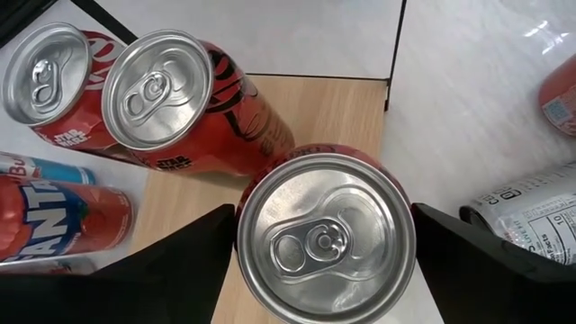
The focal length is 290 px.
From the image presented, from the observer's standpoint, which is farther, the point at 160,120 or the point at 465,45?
the point at 465,45

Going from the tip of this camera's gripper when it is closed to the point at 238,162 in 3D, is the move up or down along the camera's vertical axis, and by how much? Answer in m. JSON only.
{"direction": "up", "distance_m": 0.021}

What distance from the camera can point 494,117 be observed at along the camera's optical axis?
0.786ft

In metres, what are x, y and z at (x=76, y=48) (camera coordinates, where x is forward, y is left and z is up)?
(0.143, 0.106, 0.058)

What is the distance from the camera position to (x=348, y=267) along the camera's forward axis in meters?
0.090

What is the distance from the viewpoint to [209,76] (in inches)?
4.74

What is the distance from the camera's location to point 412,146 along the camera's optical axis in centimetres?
25.2

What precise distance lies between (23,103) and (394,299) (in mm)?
188

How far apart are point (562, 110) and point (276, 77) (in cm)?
21.2

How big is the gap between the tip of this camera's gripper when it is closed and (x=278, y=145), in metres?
0.080

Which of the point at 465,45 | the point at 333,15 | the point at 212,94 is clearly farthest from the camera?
the point at 333,15

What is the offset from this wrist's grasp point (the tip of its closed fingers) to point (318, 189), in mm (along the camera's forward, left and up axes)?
(-16, 1, 11)

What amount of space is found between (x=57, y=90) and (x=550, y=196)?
0.279 metres

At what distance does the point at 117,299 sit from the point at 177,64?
0.105 m

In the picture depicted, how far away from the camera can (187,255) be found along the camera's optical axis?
0.070 m

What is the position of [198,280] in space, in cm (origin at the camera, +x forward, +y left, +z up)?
(7.6, 2.4, -3.0)

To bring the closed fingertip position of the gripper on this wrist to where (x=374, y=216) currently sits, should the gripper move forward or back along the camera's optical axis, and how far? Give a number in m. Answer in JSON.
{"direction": "back", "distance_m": 0.019}

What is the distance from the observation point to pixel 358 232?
0.091 meters

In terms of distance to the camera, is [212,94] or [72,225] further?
[72,225]

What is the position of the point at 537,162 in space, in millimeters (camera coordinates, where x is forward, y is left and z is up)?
(225, -193, 2)

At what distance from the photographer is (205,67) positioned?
122mm

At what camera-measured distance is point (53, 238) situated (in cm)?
22.6

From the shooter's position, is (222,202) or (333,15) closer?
(222,202)

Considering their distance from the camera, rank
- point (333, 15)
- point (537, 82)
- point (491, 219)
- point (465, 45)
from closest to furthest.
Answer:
point (491, 219) → point (537, 82) → point (465, 45) → point (333, 15)

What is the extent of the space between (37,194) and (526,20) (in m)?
0.423

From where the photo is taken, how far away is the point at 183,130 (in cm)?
11.9

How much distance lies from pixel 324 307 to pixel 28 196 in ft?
0.777
